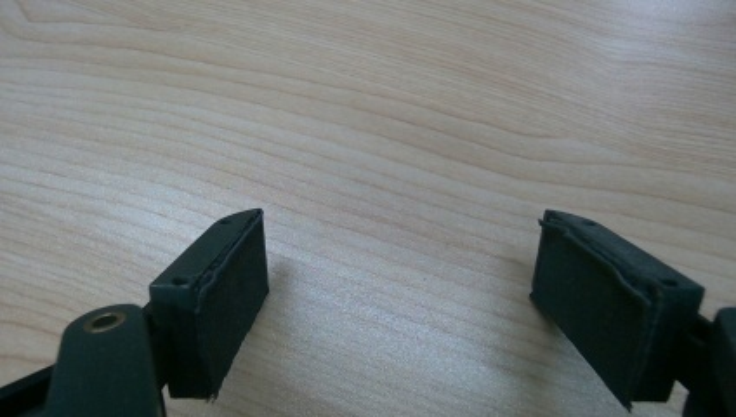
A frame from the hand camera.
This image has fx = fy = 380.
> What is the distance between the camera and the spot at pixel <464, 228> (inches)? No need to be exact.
4 inches
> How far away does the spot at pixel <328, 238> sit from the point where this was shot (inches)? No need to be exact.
4 inches
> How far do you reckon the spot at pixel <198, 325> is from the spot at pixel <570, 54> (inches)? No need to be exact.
6 inches
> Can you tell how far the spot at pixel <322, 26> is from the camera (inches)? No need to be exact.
6 inches
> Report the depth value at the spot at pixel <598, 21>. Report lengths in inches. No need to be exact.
6 inches
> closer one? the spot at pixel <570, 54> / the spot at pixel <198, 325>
the spot at pixel <198, 325>
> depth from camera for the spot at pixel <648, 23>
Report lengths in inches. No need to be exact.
6 inches
